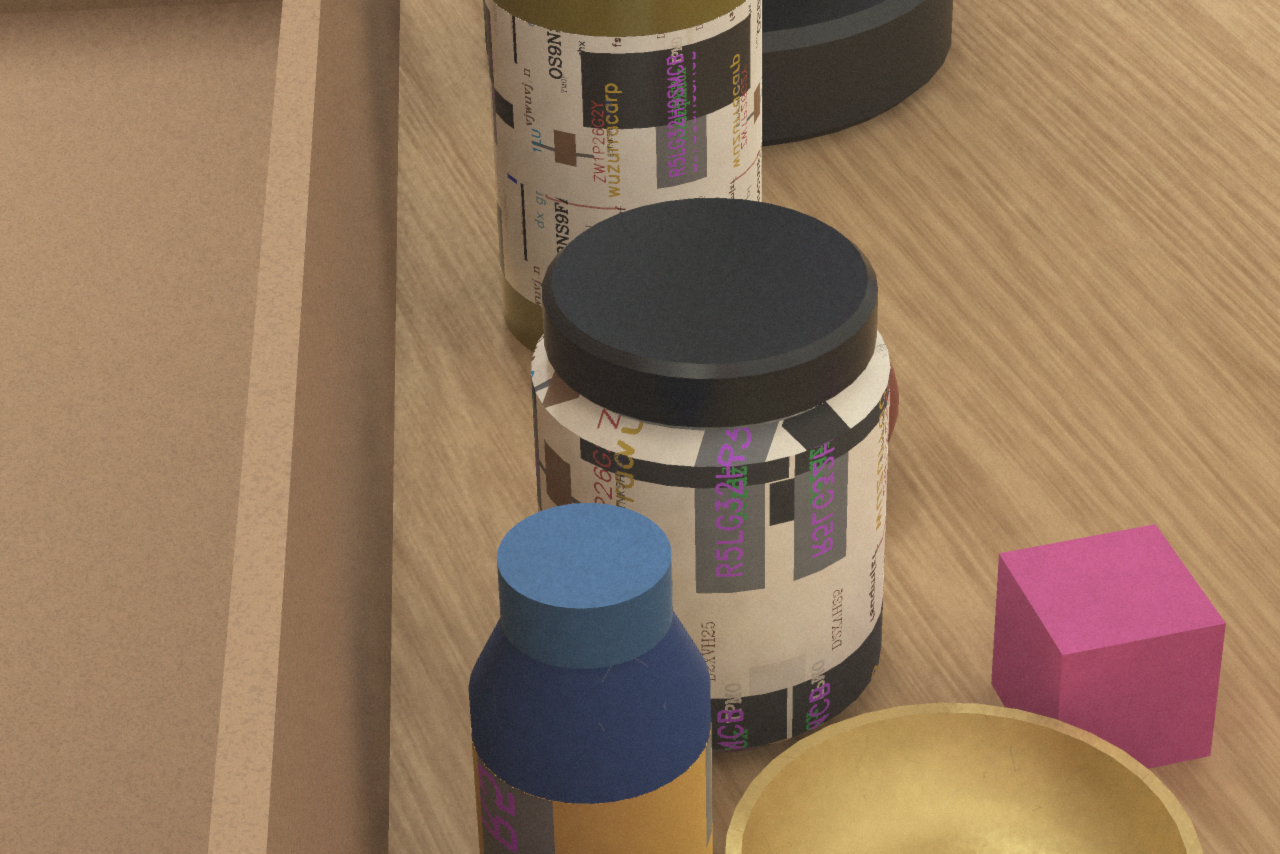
Along the optical axis, the surface at (x=1018, y=737) is offset behind the bottle at (x=590, y=695) by 7.5 centimeters.
Along the optical axis, the surface at (x=1246, y=83) is offset behind the surface at (x=210, y=750) by 23.3 centimeters.
Along the optical axis, the surface at (x=813, y=493) is offset behind the surface at (x=255, y=818) by 22.8 centimeters.
The surface at (x=1246, y=83) and the bottle at (x=590, y=695) sit about 40.6 centimeters from each other.
Along the camera's viewing axis, the jar at (x=731, y=439) is 55.2 centimeters out.
Measured from the camera, the block at (x=1111, y=643) is 57.1 centimeters away.
A straight line from the surface at (x=813, y=493) to the jar at (x=731, y=439) would be 2.1 centimeters long.
